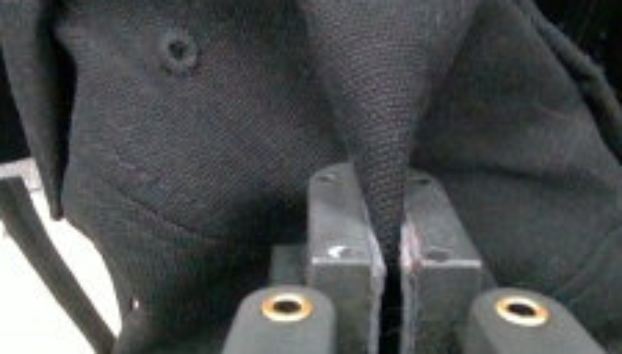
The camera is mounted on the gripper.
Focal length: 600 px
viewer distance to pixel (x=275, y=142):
11.6 centimetres
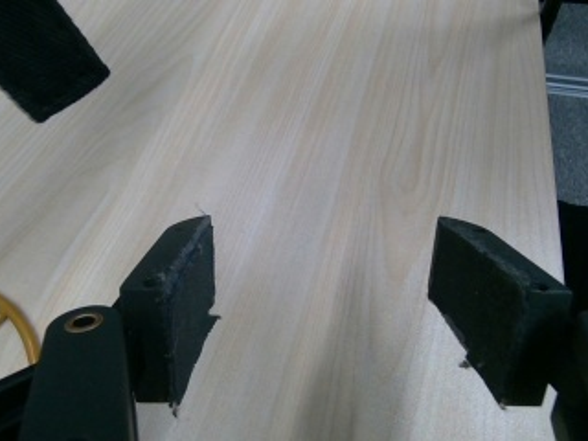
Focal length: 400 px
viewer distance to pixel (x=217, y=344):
16.7 centimetres
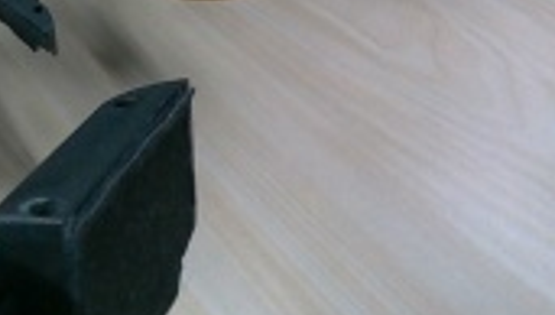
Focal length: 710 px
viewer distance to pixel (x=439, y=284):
23.3 centimetres
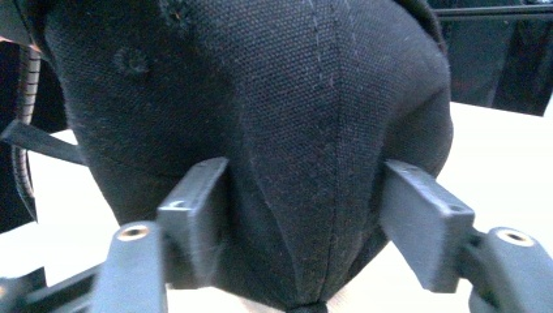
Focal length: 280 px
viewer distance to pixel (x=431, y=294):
18.7 centimetres
